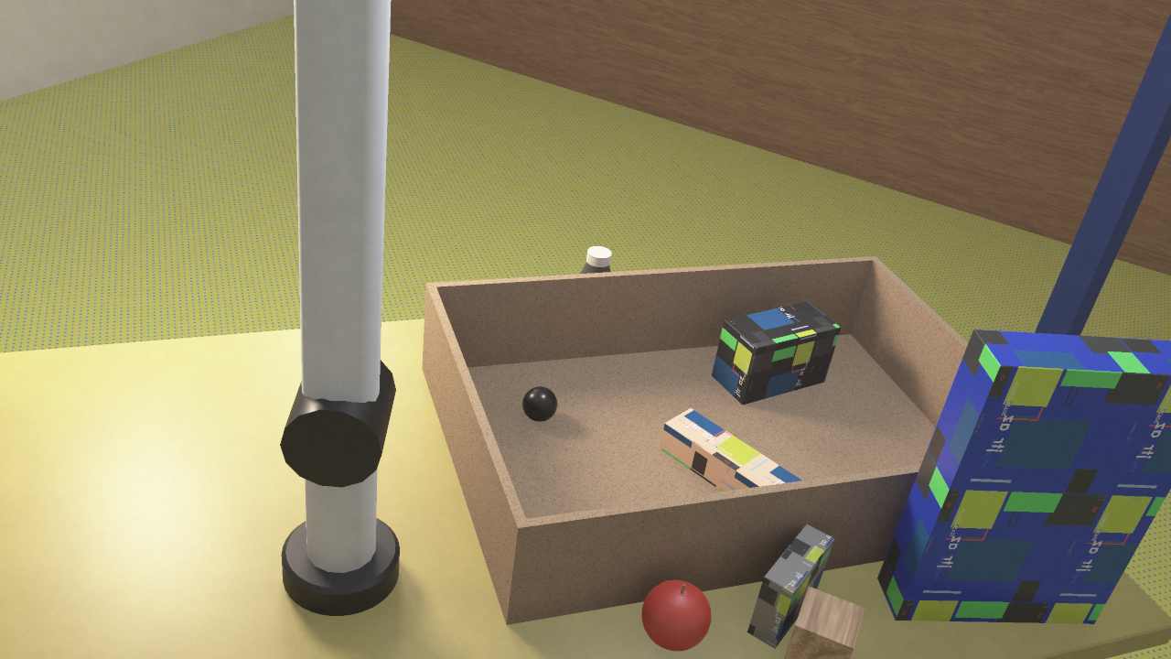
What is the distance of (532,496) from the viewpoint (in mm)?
1091

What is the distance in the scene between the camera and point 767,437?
1.226 meters

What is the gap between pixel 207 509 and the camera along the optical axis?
1.023m

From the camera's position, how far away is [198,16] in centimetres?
458.7

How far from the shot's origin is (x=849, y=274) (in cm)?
138.0

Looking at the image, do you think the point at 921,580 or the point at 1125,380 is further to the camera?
the point at 921,580

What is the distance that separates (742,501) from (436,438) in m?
0.366

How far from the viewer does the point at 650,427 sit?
121.3 cm

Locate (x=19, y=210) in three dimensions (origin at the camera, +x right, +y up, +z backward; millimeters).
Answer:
(-1751, 370, -3253)

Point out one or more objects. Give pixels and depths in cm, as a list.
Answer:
- cube (824, 628): 92.3 cm

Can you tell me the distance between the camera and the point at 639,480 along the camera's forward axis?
1.133 m

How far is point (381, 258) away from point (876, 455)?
686mm

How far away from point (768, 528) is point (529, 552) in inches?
9.35

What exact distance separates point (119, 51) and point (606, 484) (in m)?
3.922

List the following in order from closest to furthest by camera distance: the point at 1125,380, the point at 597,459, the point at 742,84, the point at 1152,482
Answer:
the point at 1125,380
the point at 1152,482
the point at 597,459
the point at 742,84

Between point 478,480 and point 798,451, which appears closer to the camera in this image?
point 478,480

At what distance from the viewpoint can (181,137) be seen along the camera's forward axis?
3.820 meters

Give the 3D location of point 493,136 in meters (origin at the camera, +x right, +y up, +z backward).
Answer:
(-0.365, 0.765, -4.174)
